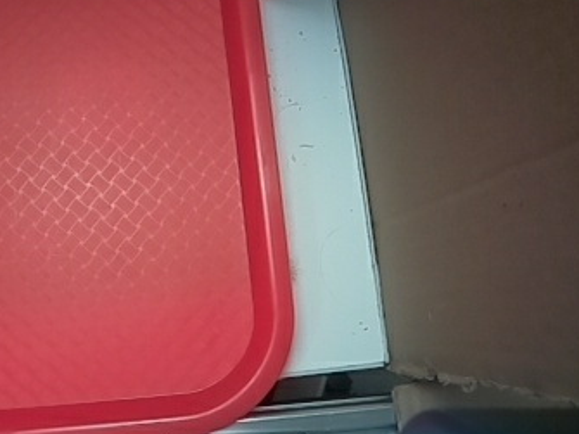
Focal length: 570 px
- What distance is there between pixel (42, 180) and pixel (256, 414), in inches? Reply in plain English.
- It comes to 6.4 in.
- how far pixel (101, 97) from pixel (419, 381)
Give it in inches. Reply in plain English.
- 8.3 in or so.
- Guess how far pixel (101, 97) is from the lens. Give it in inches. Reply in plain English.
- Roughly 11.5 in.
- Looking at this photo, what's the depth of pixel (128, 149), in inches? Reply in plain English.
- Close to 11.5 in.
